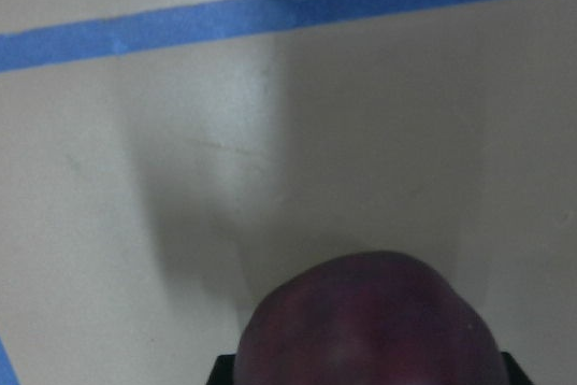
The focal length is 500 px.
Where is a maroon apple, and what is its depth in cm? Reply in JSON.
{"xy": [364, 354], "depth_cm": 11.8}
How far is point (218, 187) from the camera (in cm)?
14.8
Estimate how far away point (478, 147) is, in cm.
14.5
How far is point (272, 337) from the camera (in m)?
0.132
